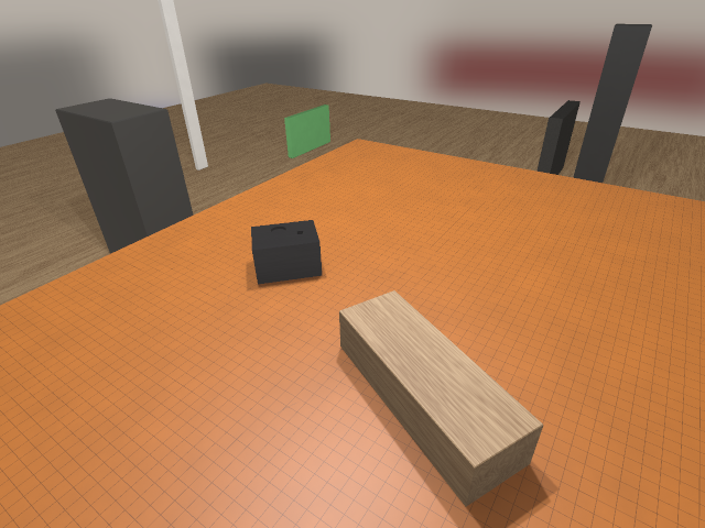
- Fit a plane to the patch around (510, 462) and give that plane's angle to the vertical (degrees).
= 0
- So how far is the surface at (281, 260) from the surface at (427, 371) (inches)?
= 12.5
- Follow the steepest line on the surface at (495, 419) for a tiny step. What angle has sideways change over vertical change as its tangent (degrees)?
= 90
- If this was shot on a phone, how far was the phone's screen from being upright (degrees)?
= 33
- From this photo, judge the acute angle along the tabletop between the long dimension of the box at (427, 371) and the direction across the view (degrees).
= 60
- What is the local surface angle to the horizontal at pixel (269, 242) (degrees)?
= 2
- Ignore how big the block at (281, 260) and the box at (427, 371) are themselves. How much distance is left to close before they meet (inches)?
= 6.4
